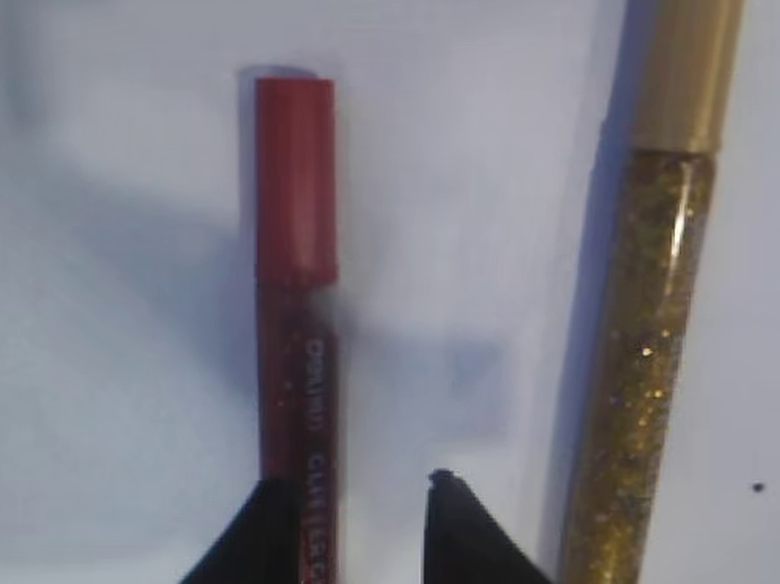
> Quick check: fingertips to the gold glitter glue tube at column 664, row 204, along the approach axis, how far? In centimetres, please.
2.5
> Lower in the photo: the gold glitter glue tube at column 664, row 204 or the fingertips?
the fingertips
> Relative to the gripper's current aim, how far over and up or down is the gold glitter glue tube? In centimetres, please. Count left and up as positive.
-4.9, 4.6
